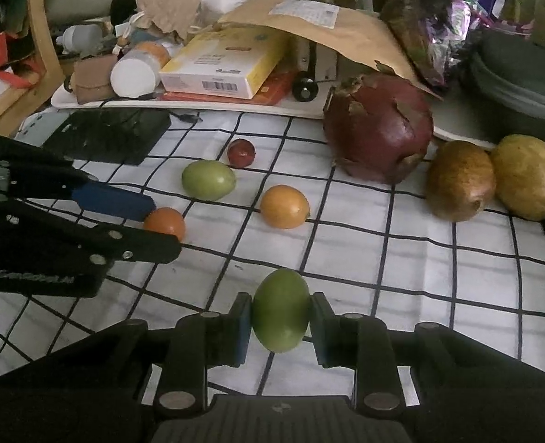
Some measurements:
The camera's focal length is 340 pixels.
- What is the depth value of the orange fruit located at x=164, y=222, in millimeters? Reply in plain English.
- From the viewpoint of this photo, the orange fruit located at x=164, y=222 is 214 mm away.
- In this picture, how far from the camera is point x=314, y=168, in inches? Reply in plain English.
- From where the picture was taken, point x=314, y=168 is about 10.2 in away.
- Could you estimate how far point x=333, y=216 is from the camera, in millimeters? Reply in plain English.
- Seen from the camera, point x=333, y=216 lies at a depth of 228 mm.
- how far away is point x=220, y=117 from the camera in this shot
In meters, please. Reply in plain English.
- The estimated depth of point x=220, y=117 from the camera is 0.311 m.
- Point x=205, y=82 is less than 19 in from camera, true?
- Yep.
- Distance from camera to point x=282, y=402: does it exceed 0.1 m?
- Nope.
